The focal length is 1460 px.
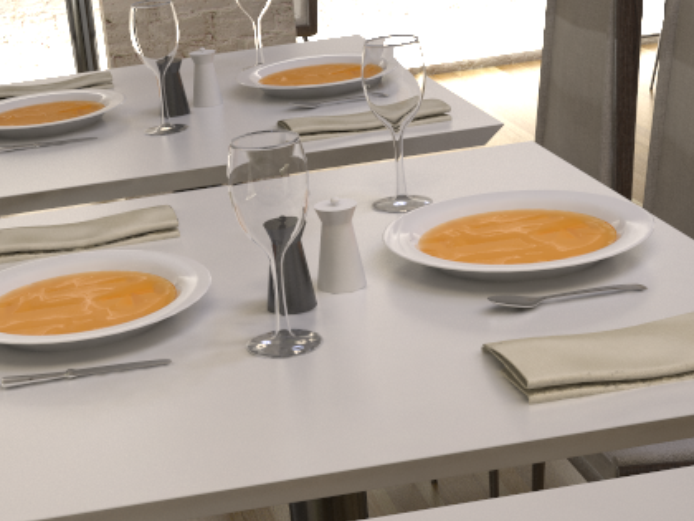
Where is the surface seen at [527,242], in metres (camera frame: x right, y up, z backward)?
(0.21, 0.02, -1.80)

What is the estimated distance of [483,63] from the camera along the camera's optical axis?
6.68m

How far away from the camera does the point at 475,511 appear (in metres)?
1.21

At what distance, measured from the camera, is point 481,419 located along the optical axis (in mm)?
1381

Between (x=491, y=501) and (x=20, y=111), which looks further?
(x=20, y=111)

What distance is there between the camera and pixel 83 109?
2.79 m

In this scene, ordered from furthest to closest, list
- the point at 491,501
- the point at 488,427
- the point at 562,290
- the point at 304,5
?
the point at 304,5
the point at 562,290
the point at 488,427
the point at 491,501

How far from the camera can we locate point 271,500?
4.31ft

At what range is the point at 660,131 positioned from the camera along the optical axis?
2772 millimetres

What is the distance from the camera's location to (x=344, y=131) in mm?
2497

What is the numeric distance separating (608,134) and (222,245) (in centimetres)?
127

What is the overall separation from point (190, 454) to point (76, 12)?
439 centimetres

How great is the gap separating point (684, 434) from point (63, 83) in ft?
6.54

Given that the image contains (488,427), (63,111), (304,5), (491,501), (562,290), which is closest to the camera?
(491,501)

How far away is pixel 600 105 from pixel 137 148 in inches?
39.8

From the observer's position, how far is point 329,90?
2.77 m

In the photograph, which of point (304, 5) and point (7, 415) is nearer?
point (7, 415)

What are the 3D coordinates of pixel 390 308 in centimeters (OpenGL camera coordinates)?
(5, -5, -168)

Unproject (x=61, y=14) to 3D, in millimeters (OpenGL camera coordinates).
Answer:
(-1211, 1049, -6179)

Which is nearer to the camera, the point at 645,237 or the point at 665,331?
the point at 665,331

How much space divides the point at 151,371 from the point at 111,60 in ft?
11.1

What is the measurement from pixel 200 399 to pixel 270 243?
7.2 inches

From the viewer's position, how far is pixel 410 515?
1212 millimetres
